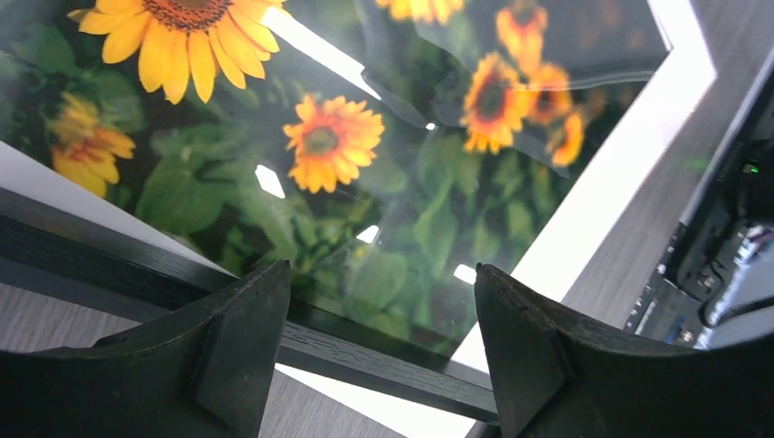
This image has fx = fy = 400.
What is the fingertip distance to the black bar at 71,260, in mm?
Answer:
98 mm
